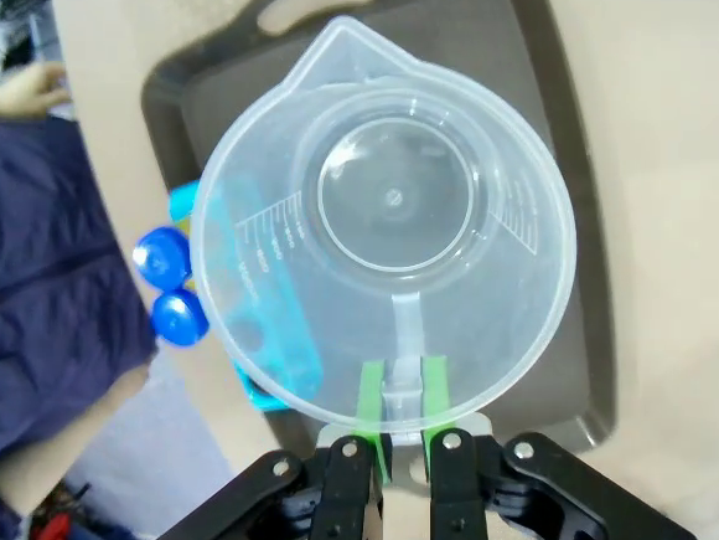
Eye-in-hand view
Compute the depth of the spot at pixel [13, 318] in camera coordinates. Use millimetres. 315 millimetres
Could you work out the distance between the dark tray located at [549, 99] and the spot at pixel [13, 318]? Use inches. 18.2 inches
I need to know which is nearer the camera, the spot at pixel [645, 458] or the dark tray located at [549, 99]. The dark tray located at [549, 99]
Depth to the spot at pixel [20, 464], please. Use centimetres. 35.5 centimetres
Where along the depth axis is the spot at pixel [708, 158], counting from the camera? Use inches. 10.3 inches
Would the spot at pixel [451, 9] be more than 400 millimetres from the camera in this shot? No
